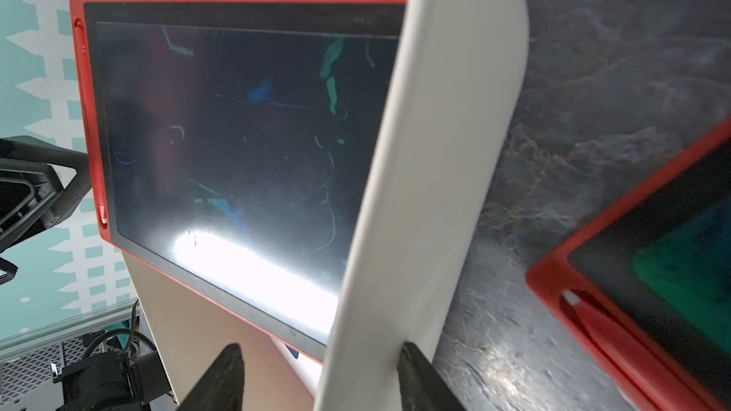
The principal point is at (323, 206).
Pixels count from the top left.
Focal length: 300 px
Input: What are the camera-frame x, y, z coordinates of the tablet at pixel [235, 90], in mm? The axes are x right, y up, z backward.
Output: -40, 47, -138
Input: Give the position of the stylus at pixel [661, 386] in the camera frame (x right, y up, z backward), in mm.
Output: 93, -48, -81
